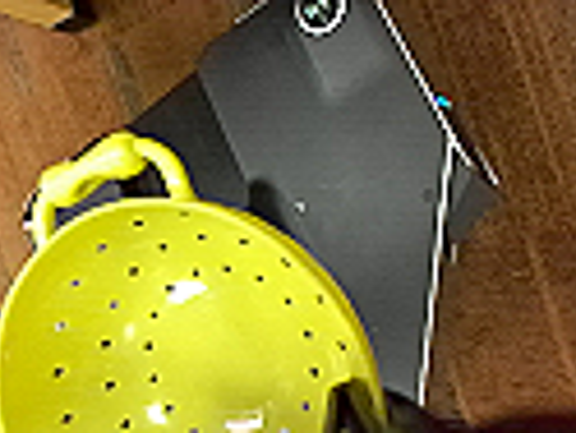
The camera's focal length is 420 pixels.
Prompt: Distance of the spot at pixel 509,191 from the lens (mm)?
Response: 644 mm or so.

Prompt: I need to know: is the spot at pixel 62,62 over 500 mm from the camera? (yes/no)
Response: yes

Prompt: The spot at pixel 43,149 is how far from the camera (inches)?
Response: 40.2 in or so.

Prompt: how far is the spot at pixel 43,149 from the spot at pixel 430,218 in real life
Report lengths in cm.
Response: The distance is about 96.2 cm.

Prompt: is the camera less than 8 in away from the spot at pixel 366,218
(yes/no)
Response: no

